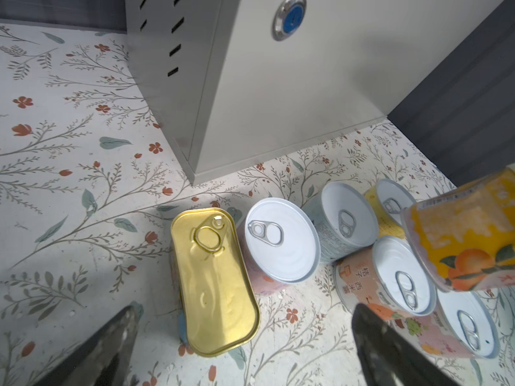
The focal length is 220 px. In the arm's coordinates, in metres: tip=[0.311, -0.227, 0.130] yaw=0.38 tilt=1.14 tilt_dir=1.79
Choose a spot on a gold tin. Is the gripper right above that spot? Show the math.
Gold tin: at (220, 307)
Going straight down, the gripper lands at: (208, 336)
Error right in the image ≈ 0.008 m
Error up in the image ≈ 0.017 m
Image right, in the arm's axes = (cos(yaw), sin(yaw)) = (cos(0.38), sin(0.38)) = (0.929, 0.371)
Image up, in the arm's axes = (-sin(yaw), cos(yaw)) = (-0.371, 0.929)
Move = error right × image right + error up × image up = 0.008 × (0.929, 0.371) + 0.017 × (-0.371, 0.929) = (0.001, 0.019) m
Target = tip + move = (0.311, -0.227) + (0.001, 0.019) = (0.312, -0.208) m
Distance to move = √(0.001² + 0.019²) = 0.019 m
Lined up (within 0.02 m)? 0.019 < 0.02, so yes
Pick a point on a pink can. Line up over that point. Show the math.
Pink can: at (276, 232)
Going straight down, the gripper lands at: (208, 336)
Error right in the image ≈ 0.053 m
Error up in the image ≈ 0.075 m
Image right, in the arm's axes = (cos(yaw), sin(yaw)) = (cos(0.38), sin(0.38)) = (0.929, 0.371)
Image up, in the arm's axes = (-sin(yaw), cos(yaw)) = (-0.371, 0.929)
Move = error right × image right + error up × image up = 0.053 × (0.929, 0.371) + 0.075 × (-0.371, 0.929) = (0.021, 0.089) m
Target = tip + move = (0.311, -0.227) + (0.021, 0.089) = (0.332, -0.138) m
Distance to move = √(0.021² + 0.089²) = 0.091 m
Lined up to begin with (within 0.02 m)? 0.091 ≥ 0.02, so no
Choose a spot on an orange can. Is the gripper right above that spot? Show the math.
Orange can: at (478, 232)
Going straight down, the gripper lands at: (208, 336)
Error right in the image ≈ 0.139 m
Error up in the image ≈ 0.044 m
Image right, in the arm's axes = (cos(yaw), sin(yaw)) = (cos(0.38), sin(0.38)) = (0.929, 0.371)
Image up, in the arm's axes = (-sin(yaw), cos(yaw)) = (-0.371, 0.929)
Move = error right × image right + error up × image up = 0.139 × (0.929, 0.371) + 0.044 × (-0.371, 0.929) = (0.113, 0.092) m
Target = tip + move = (0.311, -0.227) + (0.113, 0.092) = (0.424, -0.135) m
Distance to move = √(0.113² + 0.092²) = 0.146 m
Lined up (within 0.02 m)? 0.146 ≥ 0.02, so no
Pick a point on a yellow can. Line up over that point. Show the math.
Yellow can: at (388, 197)
Going straight down, the gripper lands at: (208, 336)
Error right in the image ≈ 0.221 m
Error up in the image ≈ 0.150 m
Image right, in the arm's axes = (cos(yaw), sin(yaw)) = (cos(0.38), sin(0.38)) = (0.929, 0.371)
Image up, in the arm's axes = (-sin(yaw), cos(yaw)) = (-0.371, 0.929)
Move = error right × image right + error up × image up = 0.221 × (0.929, 0.371) + 0.150 × (-0.371, 0.929) = (0.150, 0.221) m
Target = tip + move = (0.311, -0.227) + (0.150, 0.221) = (0.461, -0.006) m
Distance to move = √(0.150² + 0.221²) = 0.267 m
Lined up to begin with (within 0.02 m)? 0.267 ≥ 0.02, so no
